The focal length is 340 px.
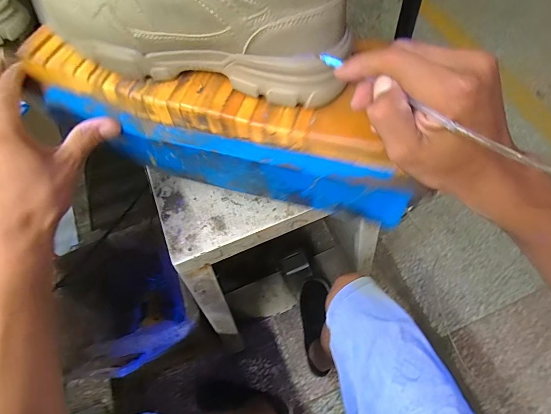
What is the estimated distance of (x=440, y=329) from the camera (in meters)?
0.954

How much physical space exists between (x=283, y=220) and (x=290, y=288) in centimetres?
62.9

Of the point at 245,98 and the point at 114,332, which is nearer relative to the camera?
the point at 245,98

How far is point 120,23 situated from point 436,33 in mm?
1688

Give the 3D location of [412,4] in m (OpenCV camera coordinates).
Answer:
(0.276, -0.408, 0.668)

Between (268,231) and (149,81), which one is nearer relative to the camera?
(149,81)

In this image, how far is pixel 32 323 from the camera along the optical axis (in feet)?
0.811

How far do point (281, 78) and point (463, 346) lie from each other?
963mm

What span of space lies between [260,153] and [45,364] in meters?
0.224

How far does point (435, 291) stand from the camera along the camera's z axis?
1.011 metres

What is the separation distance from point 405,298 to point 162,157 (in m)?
0.883

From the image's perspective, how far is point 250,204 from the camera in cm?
44.2

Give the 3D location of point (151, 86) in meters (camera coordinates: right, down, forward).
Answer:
(-0.114, -0.112, 0.326)

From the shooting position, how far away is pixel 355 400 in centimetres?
48.4

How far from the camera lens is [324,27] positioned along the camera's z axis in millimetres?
252

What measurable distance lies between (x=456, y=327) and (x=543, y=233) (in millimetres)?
865

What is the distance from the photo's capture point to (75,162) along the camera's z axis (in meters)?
0.319

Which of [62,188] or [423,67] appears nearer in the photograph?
[423,67]

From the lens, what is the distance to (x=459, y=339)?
930 mm

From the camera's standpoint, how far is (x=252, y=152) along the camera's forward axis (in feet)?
1.038

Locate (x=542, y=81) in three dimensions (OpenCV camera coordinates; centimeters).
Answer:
(109.1, -51.0, 131.6)

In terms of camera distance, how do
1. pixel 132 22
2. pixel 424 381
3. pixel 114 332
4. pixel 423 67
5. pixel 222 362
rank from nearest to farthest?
pixel 423 67, pixel 132 22, pixel 424 381, pixel 114 332, pixel 222 362

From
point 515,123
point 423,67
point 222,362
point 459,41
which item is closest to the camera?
point 423,67
